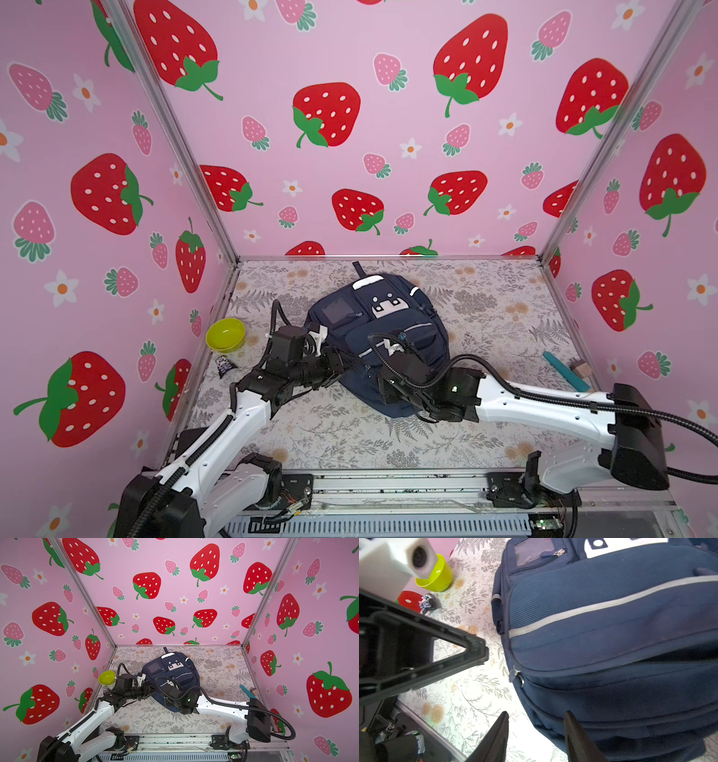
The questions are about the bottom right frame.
Which way and how far, horizontally and vertically, to line the fingers up with the bag near (611, 654) (centimetres)? Digits only. Positive means right and up.
[6.8, 3.2]
what depth is the bag near (611, 654) at
Answer in centimetres. Digits only.
11.1
